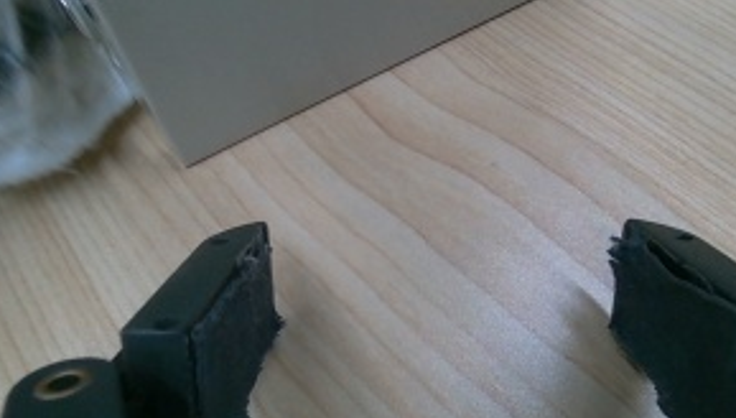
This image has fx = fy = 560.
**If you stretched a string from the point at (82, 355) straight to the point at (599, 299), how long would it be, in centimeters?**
10.0

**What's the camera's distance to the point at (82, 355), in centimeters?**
10.6

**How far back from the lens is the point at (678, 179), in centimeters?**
12.0

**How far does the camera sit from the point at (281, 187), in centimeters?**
12.4

